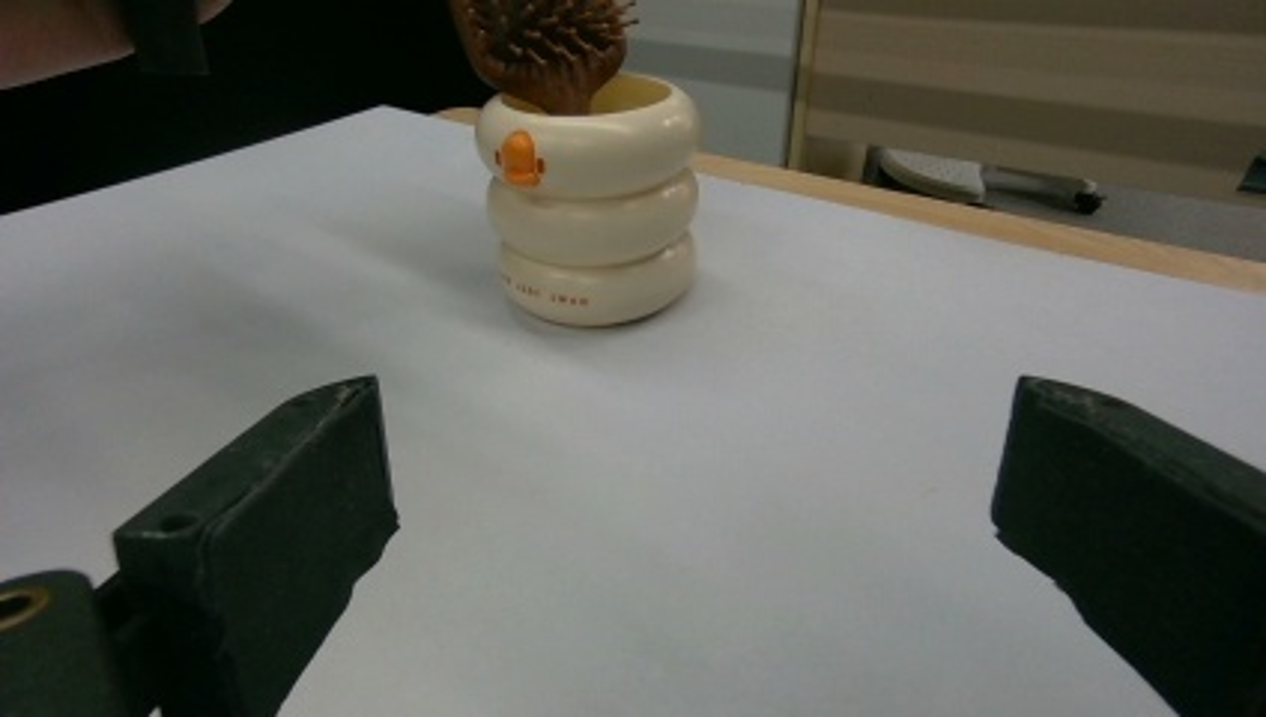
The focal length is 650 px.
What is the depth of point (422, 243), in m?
0.401
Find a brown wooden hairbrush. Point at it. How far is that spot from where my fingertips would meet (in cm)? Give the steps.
Where the fingertips would meet: pixel (682, 395), depth ≈ 11.2 cm
Brown wooden hairbrush: pixel (547, 46), depth ≈ 28.5 cm
Forward = object depth − fingertip depth = 28.5 − 11.2 = 17.3 cm
Right of the fingertips ≈ -4.6 cm
Down from the fingertips ≈ -14.4 cm
Total distance = √(forward² + right² + down²) = √(17.3² + (-4.6)² + (-14.4)²) = 23.0 cm
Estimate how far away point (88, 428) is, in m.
0.265
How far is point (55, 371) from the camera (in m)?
0.298
